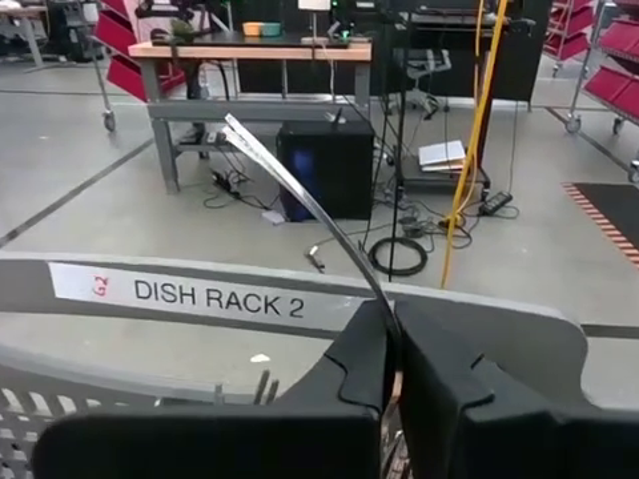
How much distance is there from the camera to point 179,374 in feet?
4.734

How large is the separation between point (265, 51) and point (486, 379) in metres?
2.304

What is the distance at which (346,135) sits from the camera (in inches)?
81.54

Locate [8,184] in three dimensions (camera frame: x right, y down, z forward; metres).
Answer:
(-1.930, -0.344, 2.798)

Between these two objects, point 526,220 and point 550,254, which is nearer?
point 550,254

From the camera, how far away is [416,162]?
262.9 cm

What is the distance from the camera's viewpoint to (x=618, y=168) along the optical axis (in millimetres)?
2898

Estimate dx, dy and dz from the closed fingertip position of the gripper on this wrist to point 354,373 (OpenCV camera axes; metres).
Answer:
(-0.012, 0.002, -0.041)

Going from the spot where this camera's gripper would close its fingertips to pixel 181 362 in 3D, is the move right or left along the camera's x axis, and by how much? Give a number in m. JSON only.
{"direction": "left", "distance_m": 0.483}

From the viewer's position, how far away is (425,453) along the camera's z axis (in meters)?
0.074

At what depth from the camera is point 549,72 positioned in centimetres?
473.9

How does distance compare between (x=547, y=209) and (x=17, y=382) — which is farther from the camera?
(x=547, y=209)

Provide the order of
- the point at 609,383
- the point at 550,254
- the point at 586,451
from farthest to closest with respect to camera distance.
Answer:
the point at 550,254
the point at 609,383
the point at 586,451

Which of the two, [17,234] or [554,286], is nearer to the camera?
[554,286]

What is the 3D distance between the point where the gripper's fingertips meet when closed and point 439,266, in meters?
1.908

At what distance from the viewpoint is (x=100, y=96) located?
459.2cm

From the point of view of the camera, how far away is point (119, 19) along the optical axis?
321.5 centimetres

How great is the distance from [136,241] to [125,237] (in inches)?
3.24

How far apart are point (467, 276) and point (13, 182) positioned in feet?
9.150

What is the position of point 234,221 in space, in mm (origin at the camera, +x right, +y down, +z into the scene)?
(-448, -96, 2346)

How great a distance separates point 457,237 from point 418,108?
169.6 centimetres

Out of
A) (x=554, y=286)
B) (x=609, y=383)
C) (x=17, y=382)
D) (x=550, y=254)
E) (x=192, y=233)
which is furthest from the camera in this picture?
(x=192, y=233)

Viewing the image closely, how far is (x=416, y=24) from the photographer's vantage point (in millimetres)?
2117

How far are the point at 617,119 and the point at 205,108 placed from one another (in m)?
3.697

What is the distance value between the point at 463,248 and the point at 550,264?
0.398 m

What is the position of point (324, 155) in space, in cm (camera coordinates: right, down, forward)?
(2.7, -41.6, 212.9)

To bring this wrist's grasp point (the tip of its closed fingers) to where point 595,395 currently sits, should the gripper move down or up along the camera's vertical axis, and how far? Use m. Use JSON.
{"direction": "down", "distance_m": 0.480}
